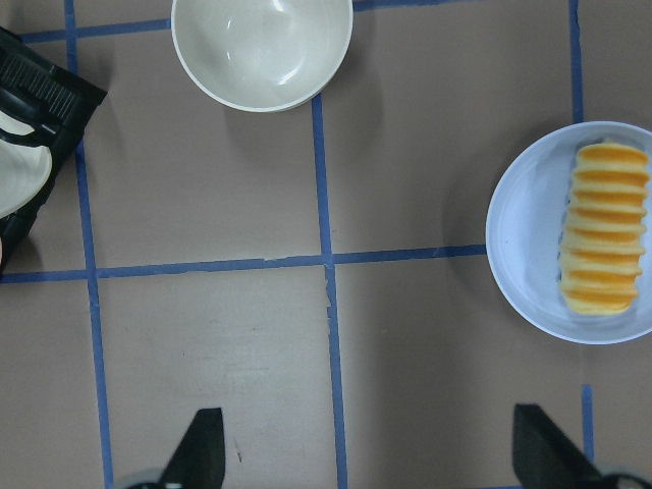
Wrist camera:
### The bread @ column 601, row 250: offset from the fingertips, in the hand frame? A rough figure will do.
Head 22 centimeters right, 3 centimeters up and 25 centimeters forward.

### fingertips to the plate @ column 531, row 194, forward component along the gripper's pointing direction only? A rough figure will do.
About 30 centimeters along the axis.

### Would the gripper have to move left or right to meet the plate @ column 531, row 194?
Looks like right.

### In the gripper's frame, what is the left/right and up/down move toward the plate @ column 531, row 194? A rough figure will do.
Aligning the claw with the plate @ column 531, row 194 in the gripper's own frame takes 18 centimeters right and 7 centimeters up.

